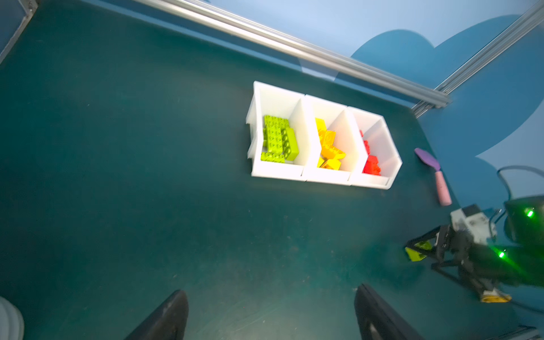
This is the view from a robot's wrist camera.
Which has the lower depth value, the surface at (221, 91) or the surface at (412, 74)? Answer: That would be the surface at (221, 91).
Say the depth of the surface at (427, 85). Report lengths in mm. Answer: I'd say 698 mm.
What depth does the camera see the surface at (344, 286) at? Report lengths in mm. Answer: 362 mm.
Which sits further from the lens, the surface at (347, 287) or the surface at (179, 30)? Answer: Looks like the surface at (179, 30).
The surface at (418, 297) — depth? Report lengths in mm. Answer: Approximately 414 mm.
Estimate the distance that separates the surface at (344, 286) and the surface at (179, 30). Report lengths in mm. Answer: My estimate is 660 mm.
